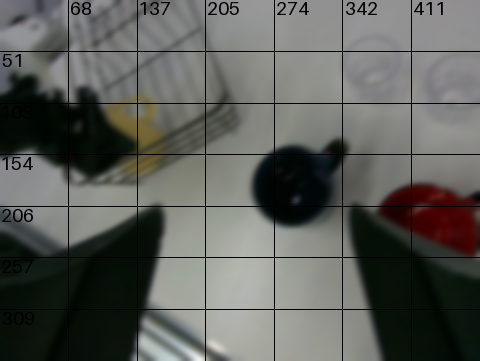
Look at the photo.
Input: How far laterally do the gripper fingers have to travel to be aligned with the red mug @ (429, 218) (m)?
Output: right: 0.193
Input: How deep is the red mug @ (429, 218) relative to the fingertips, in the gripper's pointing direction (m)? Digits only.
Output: 0.102
